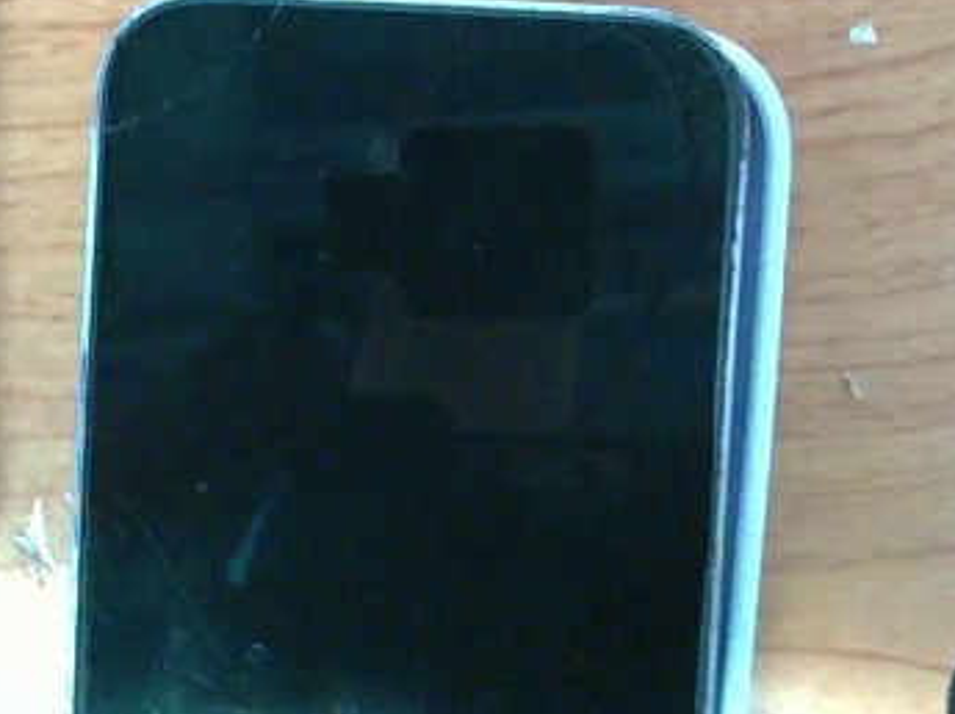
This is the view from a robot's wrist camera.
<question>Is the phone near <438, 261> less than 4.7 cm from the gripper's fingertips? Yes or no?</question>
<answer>yes</answer>
